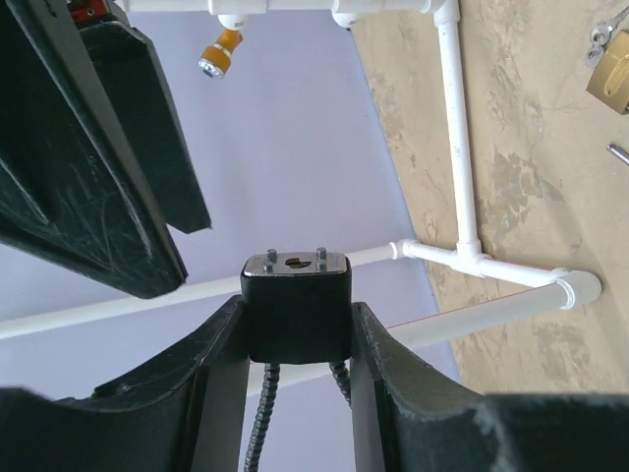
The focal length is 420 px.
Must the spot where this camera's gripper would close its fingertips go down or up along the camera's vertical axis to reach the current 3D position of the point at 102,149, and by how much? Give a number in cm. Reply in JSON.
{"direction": "up", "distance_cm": 4.5}

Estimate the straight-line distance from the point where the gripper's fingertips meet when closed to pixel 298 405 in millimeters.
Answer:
612

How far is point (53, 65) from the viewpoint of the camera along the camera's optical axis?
0.280 feet

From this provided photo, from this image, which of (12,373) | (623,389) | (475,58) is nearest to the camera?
(623,389)

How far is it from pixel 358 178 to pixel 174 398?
0.780 m

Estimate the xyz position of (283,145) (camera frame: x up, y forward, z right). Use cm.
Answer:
(17.3, 81.0, -5.9)

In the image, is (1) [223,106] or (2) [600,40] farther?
(1) [223,106]

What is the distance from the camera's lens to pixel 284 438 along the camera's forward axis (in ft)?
2.244

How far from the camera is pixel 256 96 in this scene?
32.46 inches

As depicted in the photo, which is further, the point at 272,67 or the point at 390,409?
the point at 272,67

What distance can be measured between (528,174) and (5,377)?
77.2 cm

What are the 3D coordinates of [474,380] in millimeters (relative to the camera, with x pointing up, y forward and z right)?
(-240, 695, 267)

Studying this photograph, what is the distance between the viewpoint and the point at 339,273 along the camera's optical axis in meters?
0.123

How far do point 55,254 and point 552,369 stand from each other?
0.573m

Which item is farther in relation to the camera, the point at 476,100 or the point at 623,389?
the point at 476,100

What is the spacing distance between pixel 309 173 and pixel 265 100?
0.168 meters

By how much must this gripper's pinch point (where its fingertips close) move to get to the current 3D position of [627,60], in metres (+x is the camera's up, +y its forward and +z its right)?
(0.175, 0.203, 0.271)

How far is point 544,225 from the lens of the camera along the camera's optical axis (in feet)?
1.607

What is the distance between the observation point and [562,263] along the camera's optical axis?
47.5cm

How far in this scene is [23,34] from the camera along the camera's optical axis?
9.1cm

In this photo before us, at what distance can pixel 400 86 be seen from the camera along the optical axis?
0.739 m

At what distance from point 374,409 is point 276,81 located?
844 millimetres

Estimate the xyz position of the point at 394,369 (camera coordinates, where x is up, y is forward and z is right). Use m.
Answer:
(-0.027, 0.085, 0.016)

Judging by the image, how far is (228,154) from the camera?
781mm

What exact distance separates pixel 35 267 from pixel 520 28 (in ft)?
2.471

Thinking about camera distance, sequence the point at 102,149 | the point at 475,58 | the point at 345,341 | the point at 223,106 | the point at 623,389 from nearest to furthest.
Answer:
the point at 102,149 → the point at 345,341 → the point at 623,389 → the point at 475,58 → the point at 223,106

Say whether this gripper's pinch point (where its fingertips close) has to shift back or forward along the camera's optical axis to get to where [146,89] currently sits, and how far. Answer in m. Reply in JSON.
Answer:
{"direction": "forward", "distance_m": 0.021}
